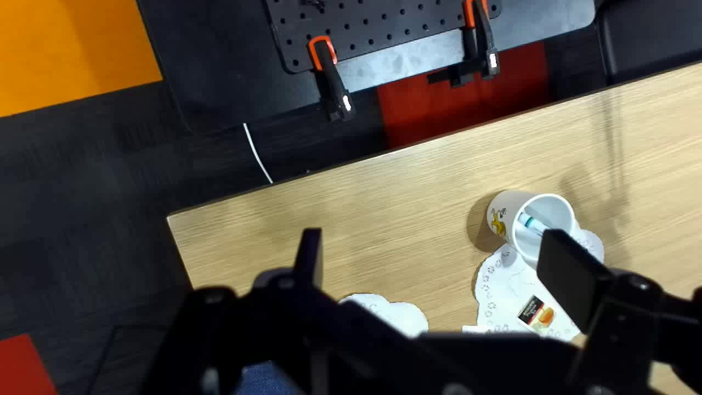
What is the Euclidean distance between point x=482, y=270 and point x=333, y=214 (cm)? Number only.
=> 25.7
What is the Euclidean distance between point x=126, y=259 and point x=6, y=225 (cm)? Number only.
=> 33.3
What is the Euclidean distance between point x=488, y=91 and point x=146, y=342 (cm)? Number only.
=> 140.6
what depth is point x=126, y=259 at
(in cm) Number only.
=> 125.9
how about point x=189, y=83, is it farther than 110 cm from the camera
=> no
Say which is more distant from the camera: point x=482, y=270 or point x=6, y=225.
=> point x=6, y=225
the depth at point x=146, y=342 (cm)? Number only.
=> 131.8
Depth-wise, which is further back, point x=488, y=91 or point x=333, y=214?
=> point x=488, y=91
